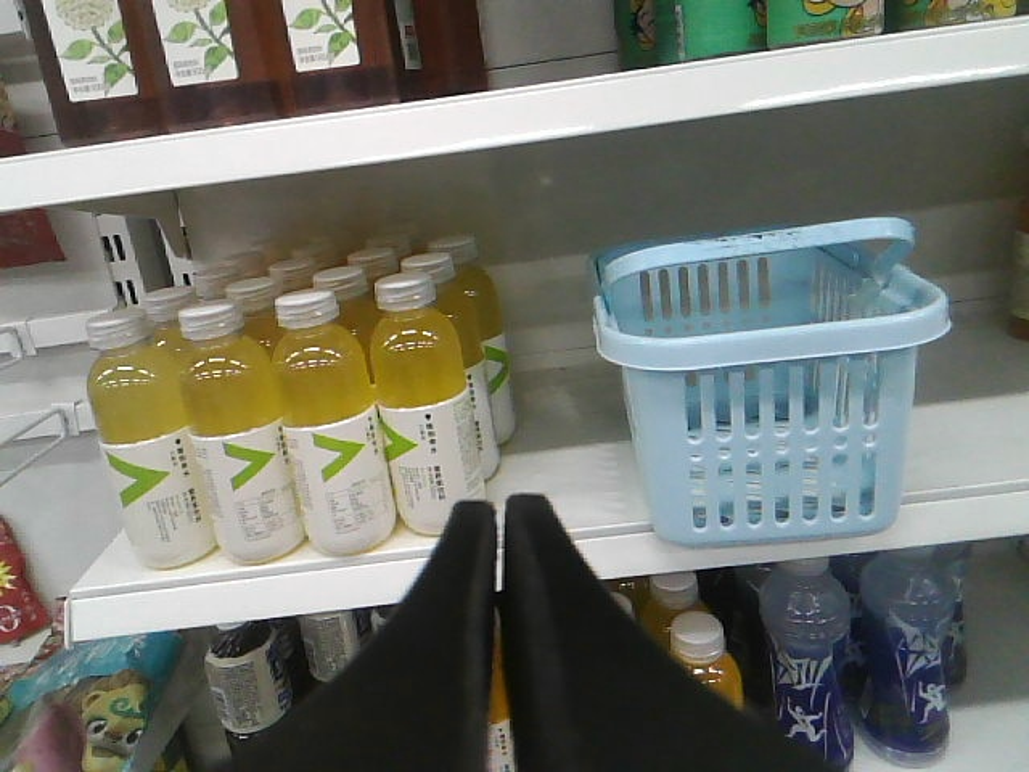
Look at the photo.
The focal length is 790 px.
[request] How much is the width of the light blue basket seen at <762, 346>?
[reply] 16.1 cm
